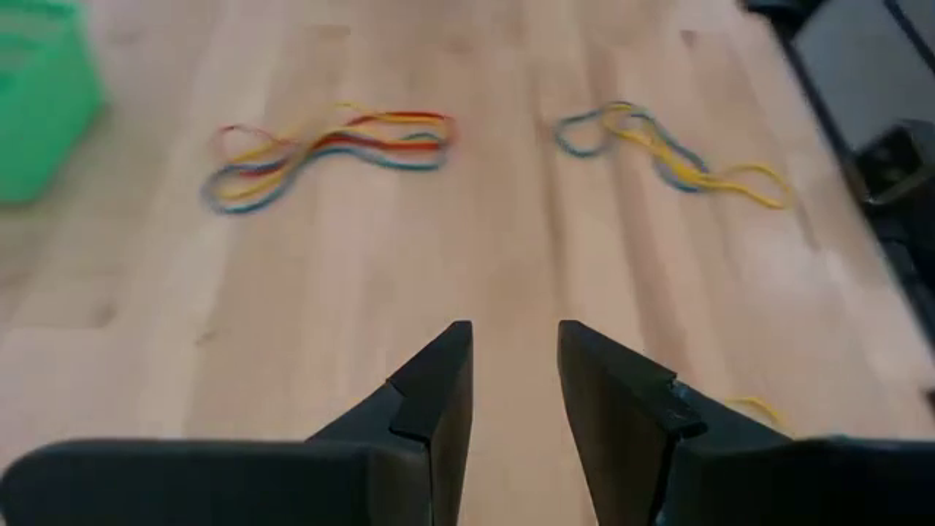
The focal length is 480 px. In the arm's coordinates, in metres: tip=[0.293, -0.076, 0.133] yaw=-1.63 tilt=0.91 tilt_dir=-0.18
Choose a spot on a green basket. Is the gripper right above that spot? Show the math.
Green basket: at (50, 88)
Where the gripper would land: (451, 458)
Gap right in the picture ~ -0.226 m
Gap up in the picture ~ 0.174 m
Picture right, in the arm's axes = (cos(yaw), sin(yaw)) = (cos(-1.63), sin(-1.63)) = (-0.059, -0.998)
Picture up, in the arm's axes = (-sin(yaw), cos(yaw)) = (0.998, -0.059)
Move = gap right * picture right + gap up * picture up = -0.226 * (-0.059, -0.998) + 0.174 * (0.998, -0.059) = (0.187, 0.215) m
Target = tip + move = (0.293, -0.076) + (0.187, 0.215) = (0.480, 0.139) m
Length of the move = sqrt(0.187**2 + 0.215**2) = 0.285 m
Lined up (within 0.02 m)? 0.285 >= 0.02, so no
